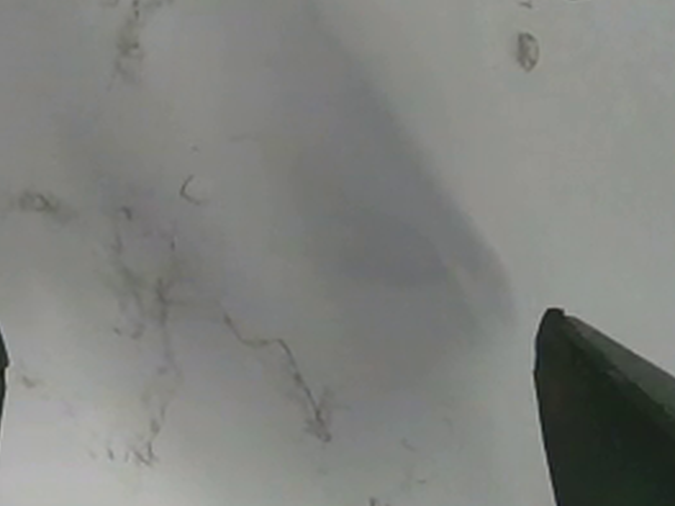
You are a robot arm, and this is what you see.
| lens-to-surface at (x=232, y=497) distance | 18.0 centimetres |
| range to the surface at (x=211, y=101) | 15.2 centimetres |
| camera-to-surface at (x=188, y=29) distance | 14.8 centimetres |
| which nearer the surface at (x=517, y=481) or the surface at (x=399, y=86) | the surface at (x=399, y=86) |
